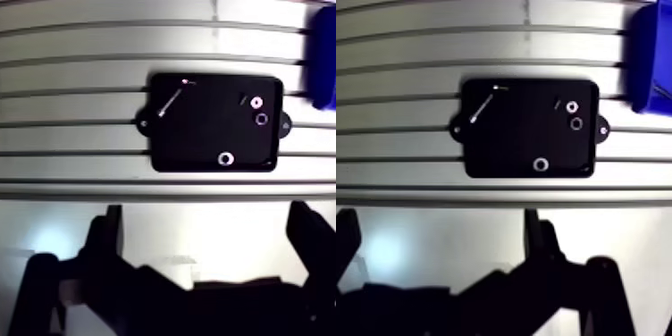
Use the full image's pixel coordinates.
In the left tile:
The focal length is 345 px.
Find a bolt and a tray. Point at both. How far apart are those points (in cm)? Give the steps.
Bolt: at (168, 102), depth ≈ 49.5 cm
Tray: at (207, 138), depth ≈ 52.2 cm
Difference across the image ≈ 8.0 cm
Depth difference = 52.2 - 49.5 = 2.7 cm
Distance = sqrt(difference across the image^2 + depth difference^2) = sqrt(8.0^2 + 2.7^2) = 8.4 cm
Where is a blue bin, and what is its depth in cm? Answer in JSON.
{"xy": [322, 55], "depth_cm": 44.3}
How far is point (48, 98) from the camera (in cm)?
51.2
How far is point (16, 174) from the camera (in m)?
0.560
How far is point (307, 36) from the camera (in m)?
0.458
